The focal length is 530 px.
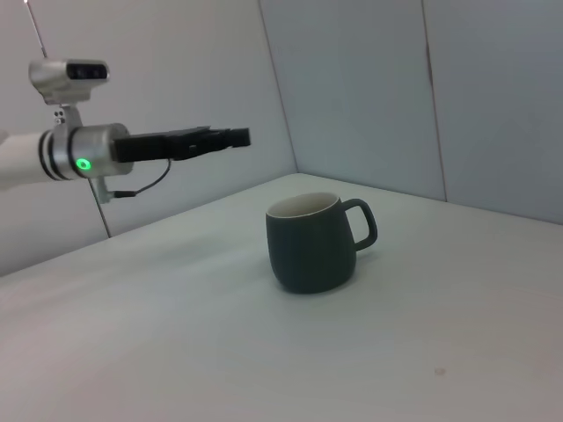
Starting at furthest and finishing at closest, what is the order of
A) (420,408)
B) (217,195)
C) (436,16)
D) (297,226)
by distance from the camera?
(217,195) > (436,16) > (297,226) > (420,408)

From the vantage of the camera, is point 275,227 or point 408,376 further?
point 275,227

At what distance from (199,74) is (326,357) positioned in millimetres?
661

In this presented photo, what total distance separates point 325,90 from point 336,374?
1.894 feet

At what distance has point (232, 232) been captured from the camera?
79.5 cm

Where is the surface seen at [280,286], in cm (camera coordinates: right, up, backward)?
(-0.8, -8.2, -58.9)

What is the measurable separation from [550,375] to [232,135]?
39.9 cm

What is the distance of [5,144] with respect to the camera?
622mm

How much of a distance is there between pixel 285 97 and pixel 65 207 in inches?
17.46

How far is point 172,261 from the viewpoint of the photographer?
2.405 feet

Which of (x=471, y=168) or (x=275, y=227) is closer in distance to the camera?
(x=275, y=227)

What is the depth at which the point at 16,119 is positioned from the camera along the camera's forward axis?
2.729ft

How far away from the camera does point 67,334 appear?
0.590m

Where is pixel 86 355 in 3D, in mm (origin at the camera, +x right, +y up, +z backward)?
(-200, -143, -536)

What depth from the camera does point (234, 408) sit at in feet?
1.339

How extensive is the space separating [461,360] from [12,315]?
21.53 inches

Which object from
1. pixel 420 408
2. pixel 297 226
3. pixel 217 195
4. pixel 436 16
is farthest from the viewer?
pixel 217 195

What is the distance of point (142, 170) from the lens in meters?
0.941

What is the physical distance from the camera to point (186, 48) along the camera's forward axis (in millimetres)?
940

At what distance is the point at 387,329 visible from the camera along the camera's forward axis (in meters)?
0.465

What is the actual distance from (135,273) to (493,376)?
48.8cm

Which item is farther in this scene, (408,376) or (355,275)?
(355,275)

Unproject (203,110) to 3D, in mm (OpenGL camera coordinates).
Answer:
(-153, 186, -975)
